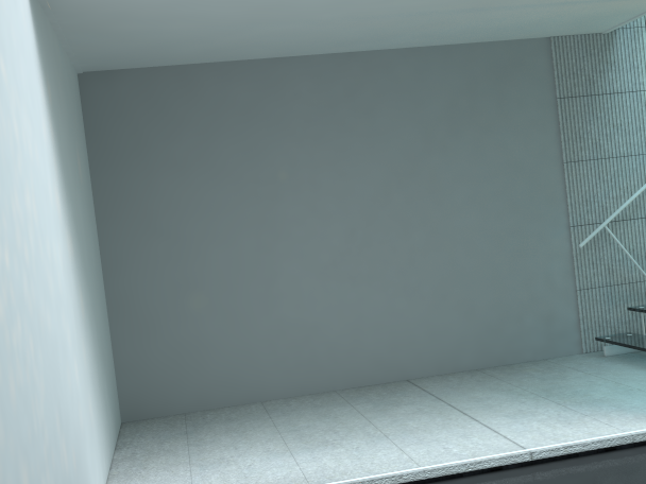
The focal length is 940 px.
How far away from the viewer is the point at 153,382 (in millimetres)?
5457

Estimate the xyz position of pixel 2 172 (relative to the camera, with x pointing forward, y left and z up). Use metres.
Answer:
(2.40, 0.80, 0.17)

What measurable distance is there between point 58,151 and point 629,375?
3.15 metres

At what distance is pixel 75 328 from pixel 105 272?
1798 millimetres

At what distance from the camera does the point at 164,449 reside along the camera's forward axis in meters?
4.59

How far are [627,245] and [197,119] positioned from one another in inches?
110

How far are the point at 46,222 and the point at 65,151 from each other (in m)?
1.04

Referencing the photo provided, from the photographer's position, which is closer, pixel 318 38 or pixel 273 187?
pixel 318 38

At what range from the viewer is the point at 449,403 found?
4.84 m

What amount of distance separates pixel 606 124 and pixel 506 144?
0.68 metres

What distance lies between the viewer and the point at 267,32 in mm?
4837

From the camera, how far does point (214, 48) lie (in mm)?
5105

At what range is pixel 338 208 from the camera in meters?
5.63

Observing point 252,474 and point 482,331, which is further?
point 482,331

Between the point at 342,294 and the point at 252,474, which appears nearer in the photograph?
the point at 252,474

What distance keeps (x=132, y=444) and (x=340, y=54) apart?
8.30ft

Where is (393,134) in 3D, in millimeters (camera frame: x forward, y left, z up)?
(5681, -427, 650)

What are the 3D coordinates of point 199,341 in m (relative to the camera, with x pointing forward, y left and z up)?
(5.50, 0.72, -0.58)

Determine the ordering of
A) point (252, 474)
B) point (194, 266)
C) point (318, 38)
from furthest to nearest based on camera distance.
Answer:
point (194, 266) > point (318, 38) > point (252, 474)

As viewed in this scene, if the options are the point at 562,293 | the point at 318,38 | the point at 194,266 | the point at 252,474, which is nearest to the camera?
the point at 252,474

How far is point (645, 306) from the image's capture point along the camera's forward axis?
5.75 meters

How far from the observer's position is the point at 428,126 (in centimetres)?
572

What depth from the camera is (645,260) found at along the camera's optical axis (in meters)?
5.94
